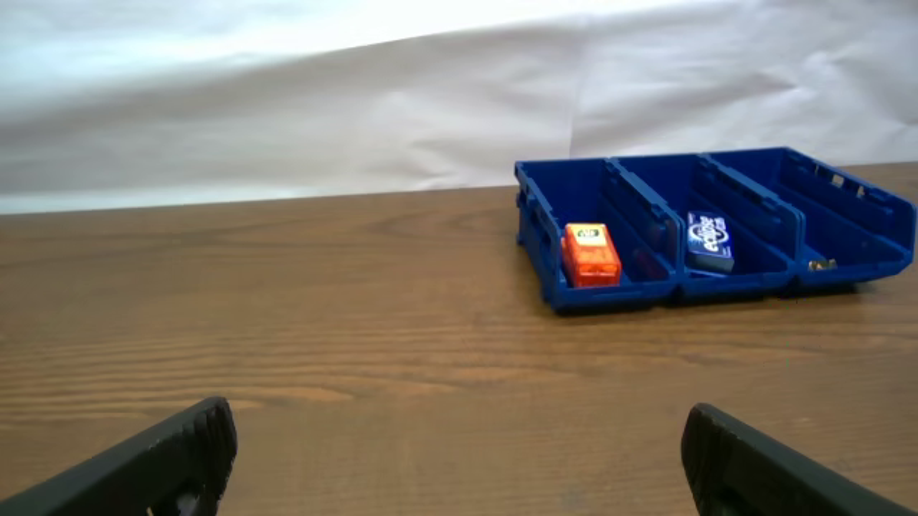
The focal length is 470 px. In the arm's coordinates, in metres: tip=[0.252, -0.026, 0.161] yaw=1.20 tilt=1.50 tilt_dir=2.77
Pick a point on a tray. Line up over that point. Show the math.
Tray: pixel (534, 215)
Spot straight below the gripper: below the image
Gap right in the image ≈ 0.055 m
Gap up in the image ≈ 0.327 m
Image right, in the arm's axes = (cos(yaw), sin(yaw)) = (cos(1.20), sin(1.20)) = (0.362, 0.932)
Image up, in the arm's axes = (-sin(yaw), cos(yaw)) = (-0.932, 0.362)
Move = gap right * image right + gap up * image up = 0.055 * (0.362, 0.932) + 0.327 * (-0.932, 0.362) = (-0.285, 0.170) m
New position = tip + move = (0.252, -0.026) + (-0.285, 0.170) = (-0.033, 0.144) m
Distance to move = sqrt((-0.285)^2 + 0.170^2) = 0.332 m
Lined up already (within 0.02 m)? 0.332 >= 0.02, so no
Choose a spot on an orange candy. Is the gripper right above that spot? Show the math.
Orange candy: pixel (588, 251)
Spot straight below the gripper: below the image
Gap right in the image ≈ 0.096 m
Gap up in the image ≈ 0.279 m
Image right, in the arm's axes = (cos(yaw), sin(yaw)) = (cos(1.20), sin(1.20)) = (0.362, 0.932)
Image up, in the arm's axes = (-sin(yaw), cos(yaw)) = (-0.932, 0.362)
Move = gap right * image right + gap up * image up = 0.096 * (0.362, 0.932) + 0.279 * (-0.932, 0.362) = (-0.225, 0.190) m
New position = tip + move = (0.252, -0.026) + (-0.225, 0.190) = (0.027, 0.164) m
Distance to move = sqrt((-0.225)^2 + 0.190^2) = 0.294 m
Lined up (within 0.02 m)? 0.294 >= 0.02, so no
